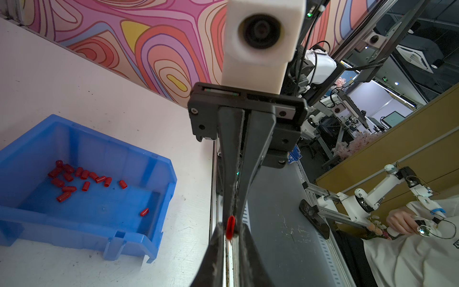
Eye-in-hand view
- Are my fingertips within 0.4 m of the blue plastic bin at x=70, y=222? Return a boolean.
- true
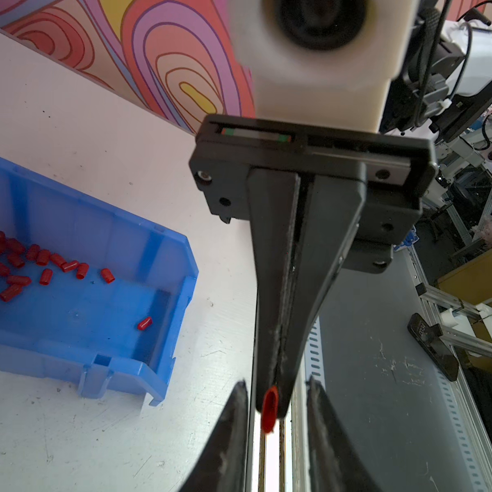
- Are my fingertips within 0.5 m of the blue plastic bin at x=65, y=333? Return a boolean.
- true
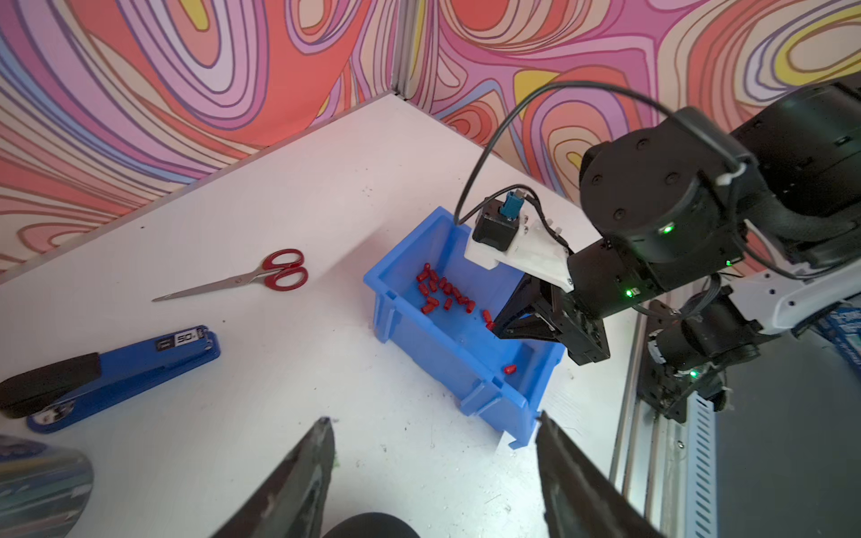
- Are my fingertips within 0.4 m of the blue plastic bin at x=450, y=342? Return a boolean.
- true
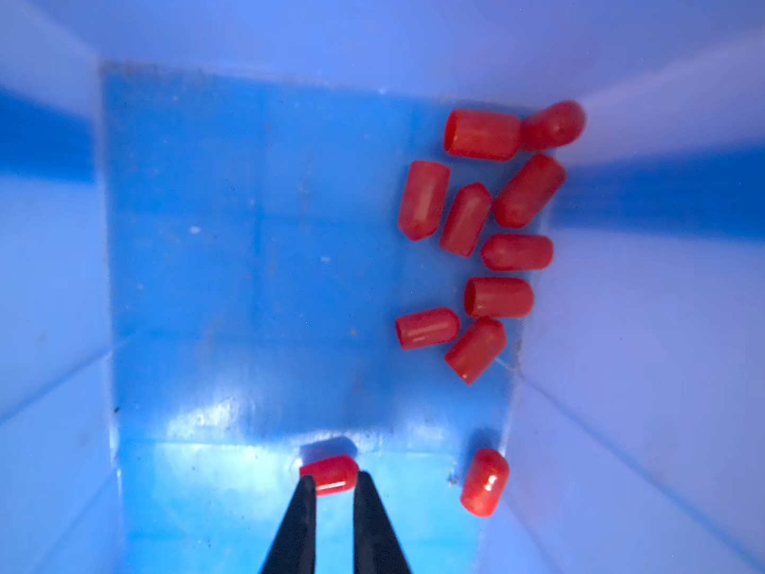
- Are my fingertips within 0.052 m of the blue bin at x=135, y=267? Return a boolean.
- false
